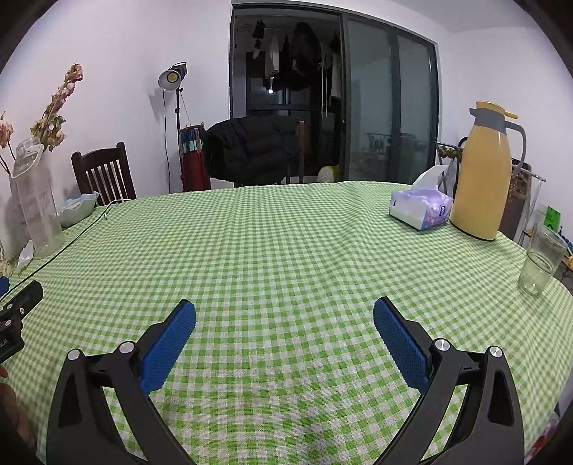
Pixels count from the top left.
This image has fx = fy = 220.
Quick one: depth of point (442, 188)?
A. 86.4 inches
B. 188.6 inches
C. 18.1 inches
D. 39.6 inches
A
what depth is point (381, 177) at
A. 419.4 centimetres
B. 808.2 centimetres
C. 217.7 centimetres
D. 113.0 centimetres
C
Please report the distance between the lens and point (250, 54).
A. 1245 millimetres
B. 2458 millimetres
B
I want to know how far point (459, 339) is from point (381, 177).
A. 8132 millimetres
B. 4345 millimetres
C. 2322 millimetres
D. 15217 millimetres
C
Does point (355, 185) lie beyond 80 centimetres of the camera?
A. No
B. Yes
A
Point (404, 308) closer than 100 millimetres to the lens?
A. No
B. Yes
A
